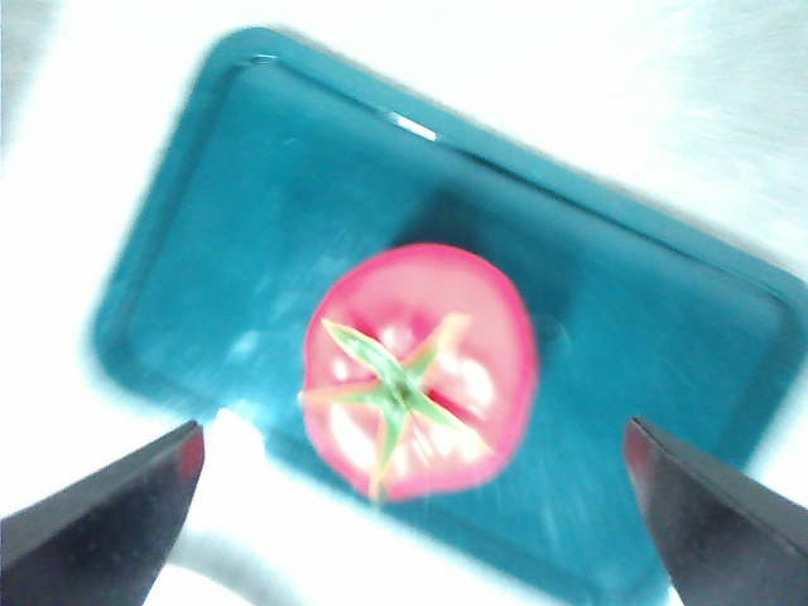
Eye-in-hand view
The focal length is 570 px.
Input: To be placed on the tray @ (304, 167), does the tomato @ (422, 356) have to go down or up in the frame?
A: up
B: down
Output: A: up
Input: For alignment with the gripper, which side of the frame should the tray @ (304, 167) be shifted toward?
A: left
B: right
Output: B: right
